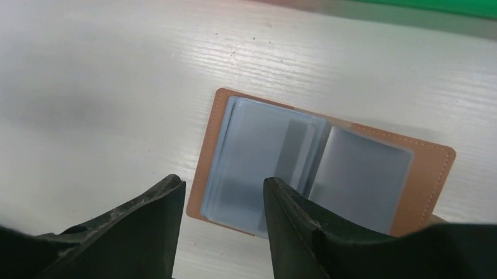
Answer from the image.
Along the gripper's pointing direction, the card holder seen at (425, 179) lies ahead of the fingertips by 2 cm.
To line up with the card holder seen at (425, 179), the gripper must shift right.
